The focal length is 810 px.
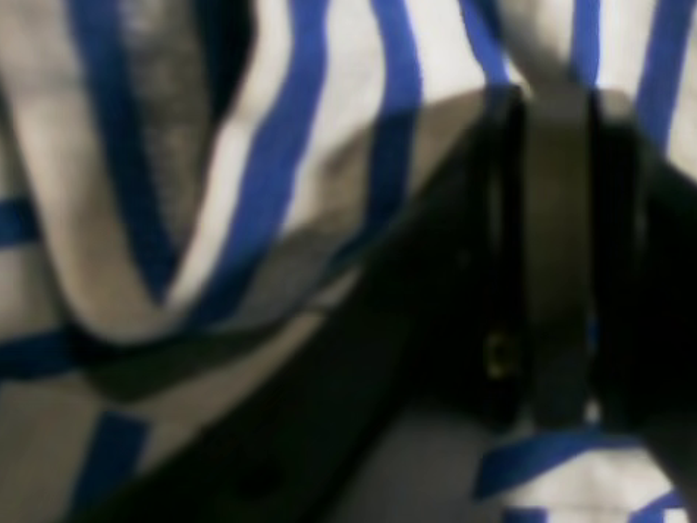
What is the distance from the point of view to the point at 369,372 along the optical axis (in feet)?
0.24

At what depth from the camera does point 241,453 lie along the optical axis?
2.64 inches

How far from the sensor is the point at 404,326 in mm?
77

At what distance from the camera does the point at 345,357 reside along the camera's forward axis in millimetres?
74
